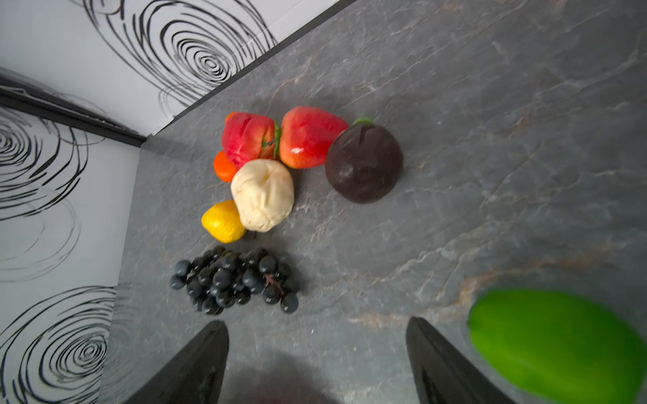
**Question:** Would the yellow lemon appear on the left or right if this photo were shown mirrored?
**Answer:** Right.

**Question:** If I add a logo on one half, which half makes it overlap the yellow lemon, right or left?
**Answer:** Left.

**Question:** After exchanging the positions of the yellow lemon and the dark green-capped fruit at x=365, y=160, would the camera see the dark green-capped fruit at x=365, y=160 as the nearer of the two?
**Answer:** No.

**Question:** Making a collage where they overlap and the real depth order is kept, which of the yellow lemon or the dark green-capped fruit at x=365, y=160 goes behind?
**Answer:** The yellow lemon.

